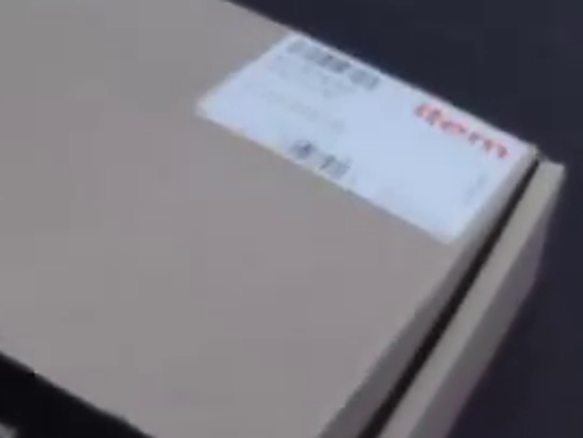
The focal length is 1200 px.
Query: What is the Euclidean distance between the point at 348,76 and the white label at 368,128? [cm] Just the number.
Result: 1.7
Query: What is the Euclidean distance between the point at 160,404 and the point at 305,247? [cm] Just the number.
Result: 5.2
Query: What is the Euclidean distance between the point at 208,292 and the point at 430,307? [cm] Just the number.
Result: 5.2
Query: What is the Euclidean distance between the point at 417,124 and the point at 169,318? [cm] Just the number.
Result: 8.1
Query: Range to the white label at 368,128? [cm] Just the number.
Result: 29.8
Query: Tell me the depth offset from the point at 160,404 to the point at 348,76. [cm] Just the number.
Result: 5.2
